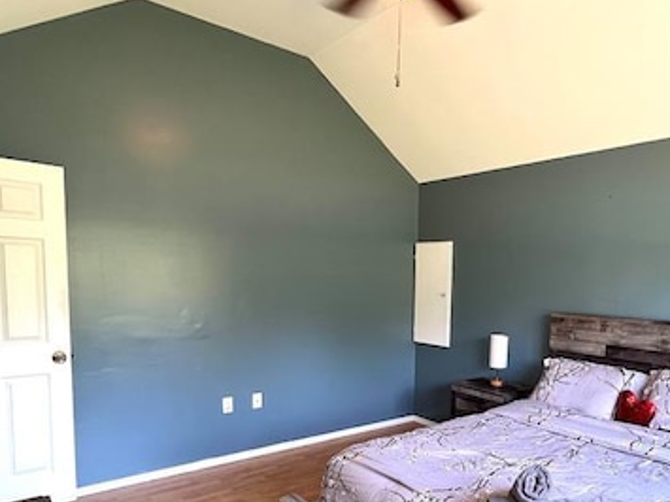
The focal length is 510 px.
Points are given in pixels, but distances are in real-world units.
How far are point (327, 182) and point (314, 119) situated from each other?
49cm

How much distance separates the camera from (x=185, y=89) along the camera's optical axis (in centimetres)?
393

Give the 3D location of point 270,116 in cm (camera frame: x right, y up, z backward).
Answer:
(-43, 99, -425)

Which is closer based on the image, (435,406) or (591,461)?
(591,461)

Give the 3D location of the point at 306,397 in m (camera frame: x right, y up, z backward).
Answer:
(-0.21, -1.25, -4.30)

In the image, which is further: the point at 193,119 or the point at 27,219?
the point at 193,119

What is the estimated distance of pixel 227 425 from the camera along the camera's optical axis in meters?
3.94

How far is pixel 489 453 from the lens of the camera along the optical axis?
215 cm

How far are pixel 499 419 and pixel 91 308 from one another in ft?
8.67

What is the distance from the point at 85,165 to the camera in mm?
3610

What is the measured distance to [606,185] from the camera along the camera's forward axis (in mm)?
3353

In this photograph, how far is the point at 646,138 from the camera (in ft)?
10.2

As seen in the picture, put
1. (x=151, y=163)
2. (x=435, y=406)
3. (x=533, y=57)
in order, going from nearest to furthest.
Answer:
(x=533, y=57) → (x=151, y=163) → (x=435, y=406)

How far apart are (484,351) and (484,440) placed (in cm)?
192

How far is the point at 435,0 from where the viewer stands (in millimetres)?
2382

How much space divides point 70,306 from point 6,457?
920 millimetres

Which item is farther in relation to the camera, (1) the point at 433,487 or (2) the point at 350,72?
(2) the point at 350,72

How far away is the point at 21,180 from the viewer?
3295 mm

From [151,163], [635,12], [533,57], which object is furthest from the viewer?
[151,163]

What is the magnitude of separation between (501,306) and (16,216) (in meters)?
3.27

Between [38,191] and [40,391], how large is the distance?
115cm

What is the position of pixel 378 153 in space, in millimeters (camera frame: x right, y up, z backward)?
(443, 842, -4757)

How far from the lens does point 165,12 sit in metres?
3.88
